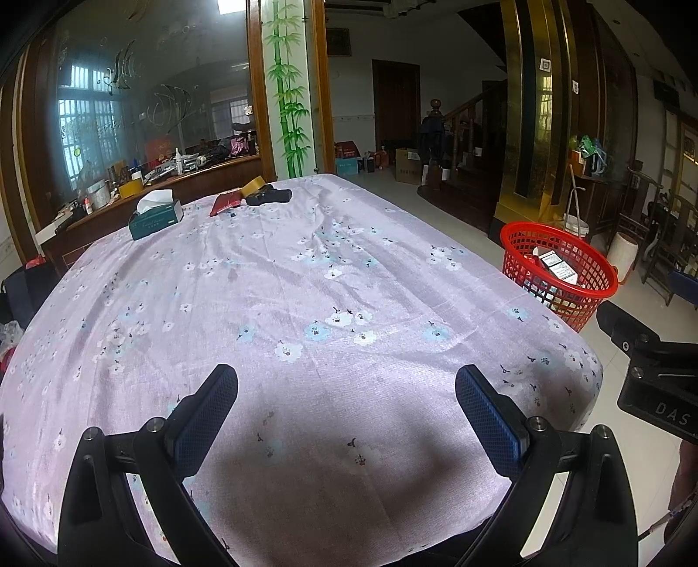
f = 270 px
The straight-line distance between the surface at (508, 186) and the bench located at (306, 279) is 204.1 centimetres.
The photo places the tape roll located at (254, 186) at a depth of 65.6 centimetres.
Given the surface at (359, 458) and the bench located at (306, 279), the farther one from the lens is the bench located at (306, 279).
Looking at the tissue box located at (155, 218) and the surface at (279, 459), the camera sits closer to the surface at (279, 459).
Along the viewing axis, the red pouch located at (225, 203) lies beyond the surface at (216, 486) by 48.7 centimetres.
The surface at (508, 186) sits 169.1 centimetres from the camera.
